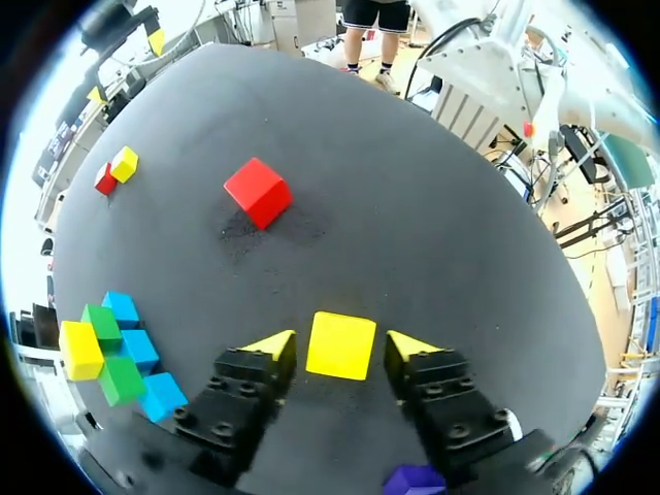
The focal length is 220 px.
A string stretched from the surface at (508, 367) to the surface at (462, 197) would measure 5.7 in.
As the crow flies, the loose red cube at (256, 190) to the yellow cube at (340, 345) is 3.9 in.
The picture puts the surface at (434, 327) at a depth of 5.0 in.
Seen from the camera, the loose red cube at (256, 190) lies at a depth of 4.7 in.
